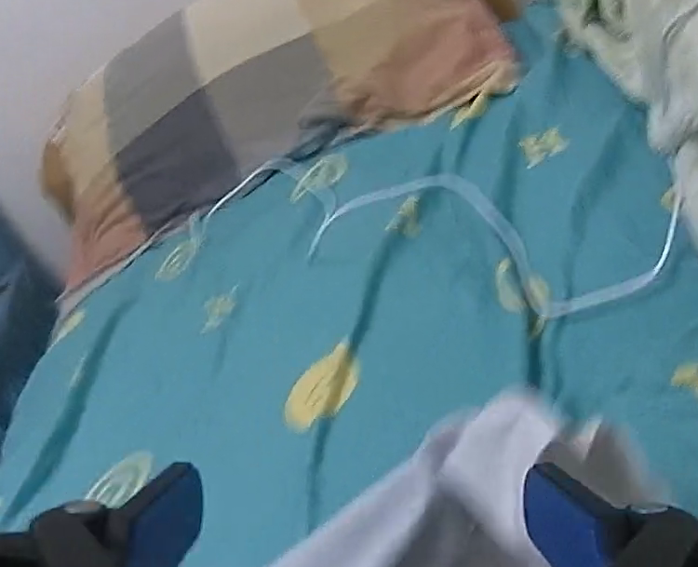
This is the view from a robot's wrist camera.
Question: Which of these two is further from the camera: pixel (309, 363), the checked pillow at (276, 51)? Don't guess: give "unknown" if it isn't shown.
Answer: My answer is the checked pillow at (276, 51).

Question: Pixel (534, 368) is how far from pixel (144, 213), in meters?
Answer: roughly 0.680 m

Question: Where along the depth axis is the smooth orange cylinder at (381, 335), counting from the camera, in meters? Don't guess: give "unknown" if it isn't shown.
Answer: unknown

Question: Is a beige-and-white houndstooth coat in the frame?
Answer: no

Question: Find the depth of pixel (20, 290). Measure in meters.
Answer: Roughly 1.204 m from the viewpoint.

